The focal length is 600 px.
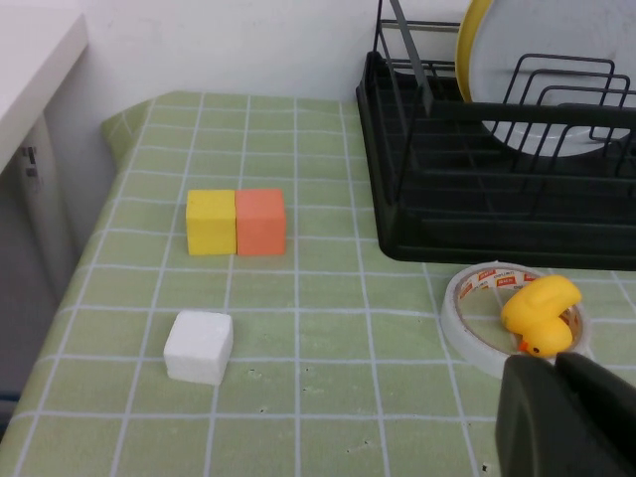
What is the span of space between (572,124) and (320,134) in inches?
11.26

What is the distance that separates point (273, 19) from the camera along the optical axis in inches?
25.68

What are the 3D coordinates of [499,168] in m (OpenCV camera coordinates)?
(0.179, -0.076, 0.585)

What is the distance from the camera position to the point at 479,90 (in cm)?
58.4

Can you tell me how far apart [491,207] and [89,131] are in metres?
0.50

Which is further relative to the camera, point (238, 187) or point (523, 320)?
point (238, 187)

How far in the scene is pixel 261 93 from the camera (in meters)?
0.71

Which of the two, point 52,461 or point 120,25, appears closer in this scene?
point 52,461

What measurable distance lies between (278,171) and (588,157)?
0.31 meters

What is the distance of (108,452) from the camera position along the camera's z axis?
1.125ft

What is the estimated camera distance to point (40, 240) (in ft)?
2.50

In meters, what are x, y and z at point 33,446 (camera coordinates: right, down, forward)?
(-0.159, 0.113, 0.343)

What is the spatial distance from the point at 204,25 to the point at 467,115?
366 millimetres

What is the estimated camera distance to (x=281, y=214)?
0.46m

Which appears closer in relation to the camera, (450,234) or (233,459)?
(233,459)

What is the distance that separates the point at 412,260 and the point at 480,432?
15.9 cm

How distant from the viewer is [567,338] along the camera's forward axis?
1.326ft

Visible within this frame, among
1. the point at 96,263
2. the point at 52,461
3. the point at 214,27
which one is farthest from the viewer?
the point at 214,27

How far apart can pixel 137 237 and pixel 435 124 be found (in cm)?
33.9

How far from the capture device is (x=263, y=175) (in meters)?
0.58

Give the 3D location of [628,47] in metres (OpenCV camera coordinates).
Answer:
(0.293, -0.187, 0.564)

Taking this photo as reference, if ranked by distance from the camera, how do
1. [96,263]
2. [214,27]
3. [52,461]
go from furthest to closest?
[214,27], [96,263], [52,461]

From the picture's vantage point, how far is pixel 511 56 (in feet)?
1.86
